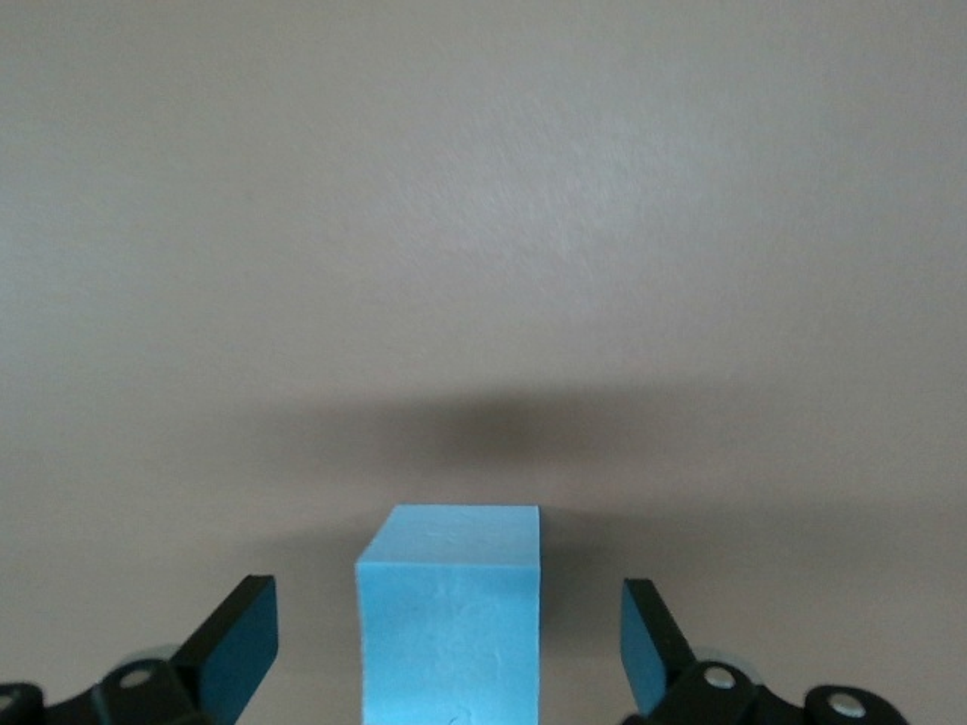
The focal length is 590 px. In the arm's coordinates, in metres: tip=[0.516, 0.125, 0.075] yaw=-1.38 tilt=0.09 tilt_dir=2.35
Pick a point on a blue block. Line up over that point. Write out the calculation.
Blue block: at (447, 574)
Going straight down, the gripper lands at: (456, 573)
Gap right in the image ≈ -0.002 m
Gap up in the image ≈ -0.001 m
Image right, in the arm's axes = (cos(yaw), sin(yaw)) = (cos(-1.38), sin(-1.38)) = (0.190, -0.982)
Image up, in the arm's axes = (-sin(yaw), cos(yaw)) = (0.982, 0.190)
Move = gap right × image right + gap up × image up = -0.002 × (0.190, -0.982) + (-0.001) × (0.982, 0.190) = (-0.001, 0.002) m
Target = tip + move = (0.516, 0.125) + (-0.001, 0.002) = (0.515, 0.127) m
Length of the move = √((-0.001)² + 0.002²) = 0.002 m
Lined up to begin with (within 0.02 m)? 0.002 < 0.02, so yes
